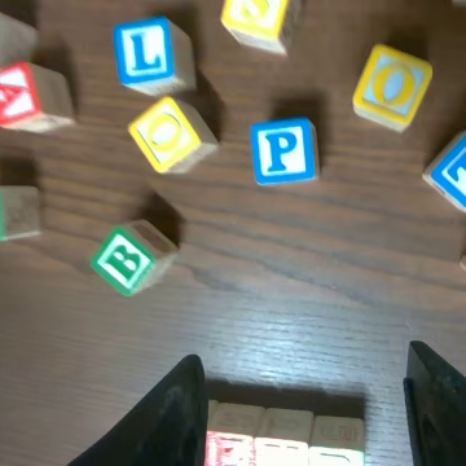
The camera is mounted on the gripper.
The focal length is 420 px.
Query: To swap the yellow cube at (259,20) and the yellow-faced cube at (172,135), which way should someone at the camera slide the yellow cube at (259,20), right or left?
Result: Left.
Query: Which way do you tap the yellow-faced cube at (172,135), right or left in this view, to close the gap between it and the yellow cube at (259,20)?
Result: Right.
